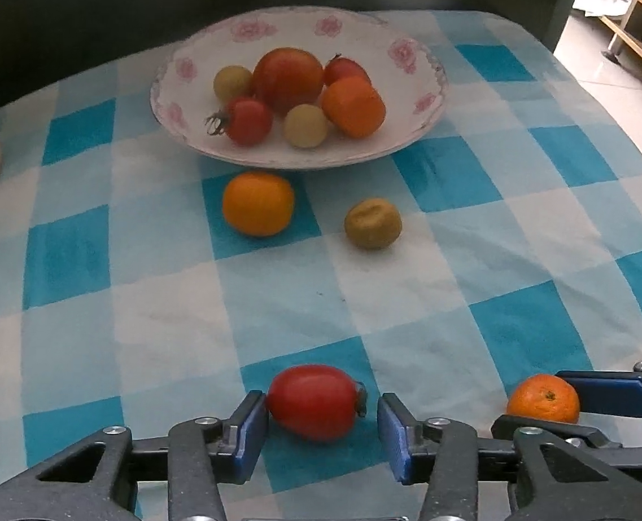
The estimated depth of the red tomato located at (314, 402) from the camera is 0.136 meters.
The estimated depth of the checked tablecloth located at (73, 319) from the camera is 0.181 meters.
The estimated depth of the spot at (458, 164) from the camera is 0.244 meters.
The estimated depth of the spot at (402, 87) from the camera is 0.261 meters.
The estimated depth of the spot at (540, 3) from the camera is 0.346 meters.
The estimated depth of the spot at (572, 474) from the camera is 0.071 meters.
